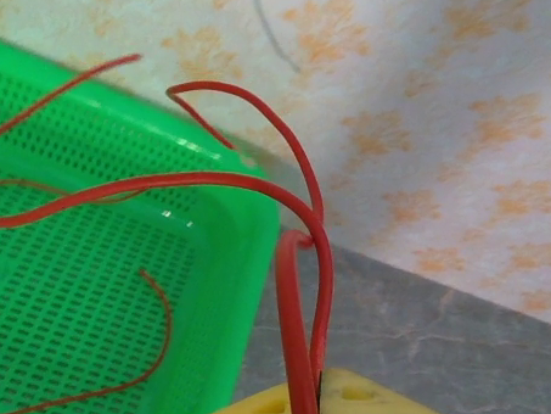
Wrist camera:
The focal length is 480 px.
distance camera the surface at x=111, y=158
(Unit: millimeters)
Around 409 millimetres

Camera-to-tray located at x=249, y=294 range? (Unit: millimeters)
Around 338 millimetres

Under 780 millimetres from the camera, the surface at x=538, y=280? Answer yes or no.
Yes

distance the surface at x=538, y=280 and the tray located at x=249, y=294
(Unit: millimeters)
Around 331 millimetres

